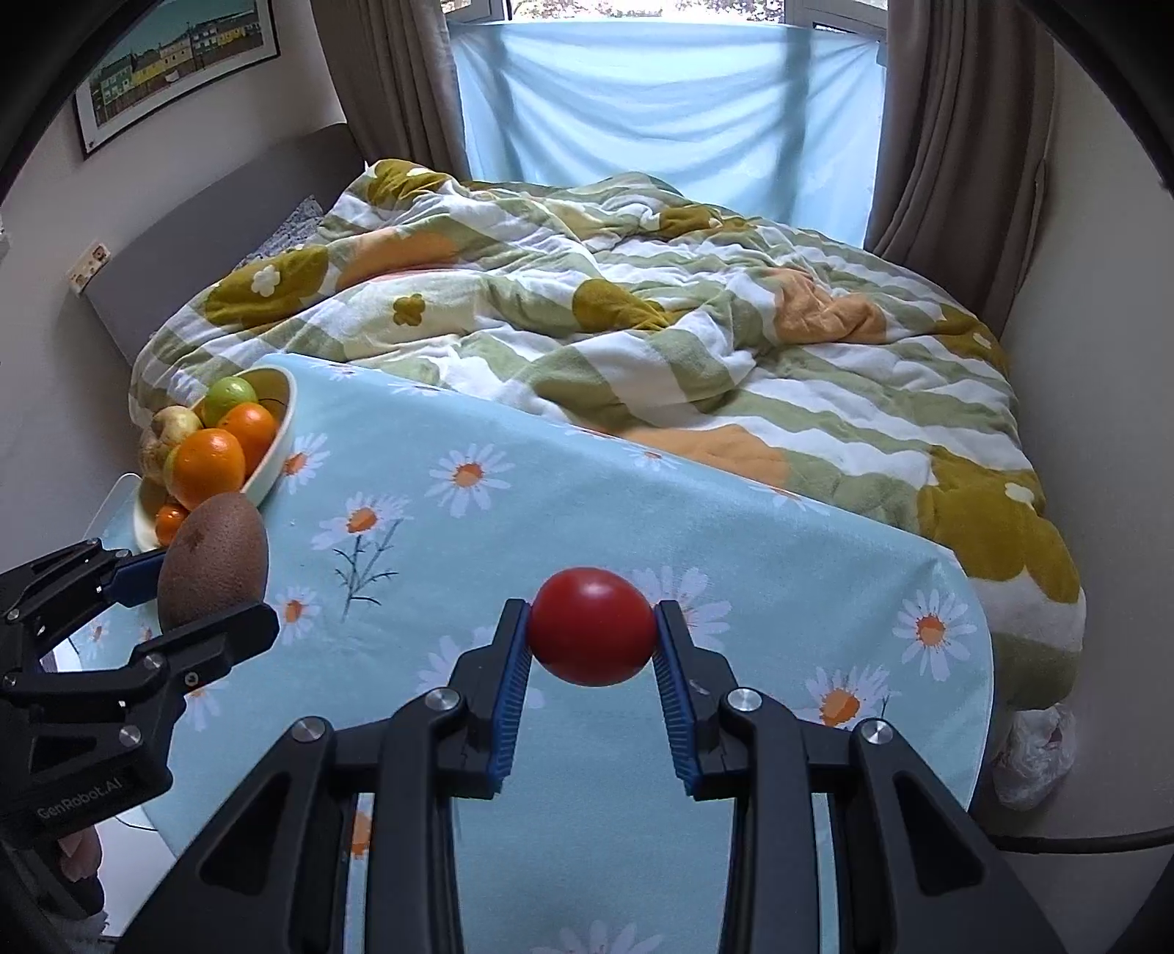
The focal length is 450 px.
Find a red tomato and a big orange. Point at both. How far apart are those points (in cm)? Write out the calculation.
Red tomato: pixel (593, 627), depth ≈ 10.5 cm
Big orange: pixel (246, 422), depth ≈ 25.8 cm
Difference in the image plane ≈ 26.7 cm
Depth difference = 25.8 - 10.5 = 15.3 cm
Total distance = √(difference in the image plane² + depth difference²) = √(26.7² + 15.3²) = 30.8 cm
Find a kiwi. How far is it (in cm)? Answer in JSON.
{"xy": [218, 555], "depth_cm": 10.7}
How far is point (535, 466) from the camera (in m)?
0.273
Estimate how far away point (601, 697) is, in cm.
19.4
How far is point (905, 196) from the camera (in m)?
0.714
